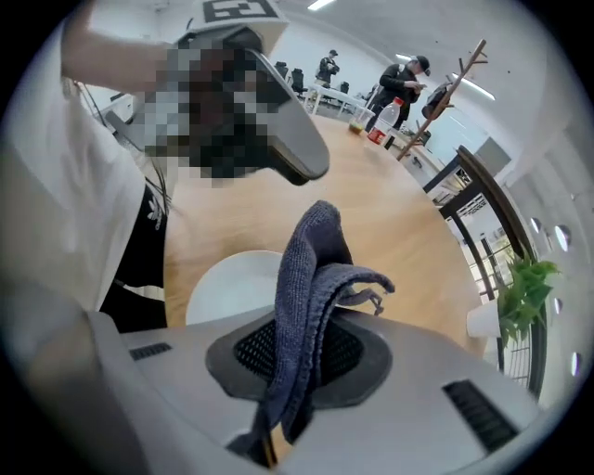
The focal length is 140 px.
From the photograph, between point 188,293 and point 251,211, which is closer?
point 188,293

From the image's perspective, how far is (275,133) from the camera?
7.1 cm

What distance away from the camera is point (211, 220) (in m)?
0.179

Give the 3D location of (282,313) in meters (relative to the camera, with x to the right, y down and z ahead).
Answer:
(-0.010, 0.043, 0.072)

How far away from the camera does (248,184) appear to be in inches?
8.95

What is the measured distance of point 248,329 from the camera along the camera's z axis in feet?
0.207

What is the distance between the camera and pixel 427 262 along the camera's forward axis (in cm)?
25.4

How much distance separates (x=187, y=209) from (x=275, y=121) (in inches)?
7.54

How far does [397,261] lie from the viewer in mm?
229

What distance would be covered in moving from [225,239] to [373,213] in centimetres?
27.7

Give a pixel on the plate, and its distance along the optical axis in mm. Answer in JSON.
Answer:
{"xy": [228, 288], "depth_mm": 139}

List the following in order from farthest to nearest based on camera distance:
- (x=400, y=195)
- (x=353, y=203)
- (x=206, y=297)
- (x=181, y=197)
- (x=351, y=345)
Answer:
1. (x=400, y=195)
2. (x=353, y=203)
3. (x=181, y=197)
4. (x=206, y=297)
5. (x=351, y=345)

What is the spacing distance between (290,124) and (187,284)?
0.608 feet

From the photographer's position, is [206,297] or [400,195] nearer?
[206,297]

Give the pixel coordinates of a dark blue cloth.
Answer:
(311, 277)

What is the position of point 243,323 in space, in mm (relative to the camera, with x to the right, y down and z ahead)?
(-32, 49, 69)

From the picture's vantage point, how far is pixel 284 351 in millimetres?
67

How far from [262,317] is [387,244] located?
25.5 centimetres

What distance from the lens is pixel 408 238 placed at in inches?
10.68
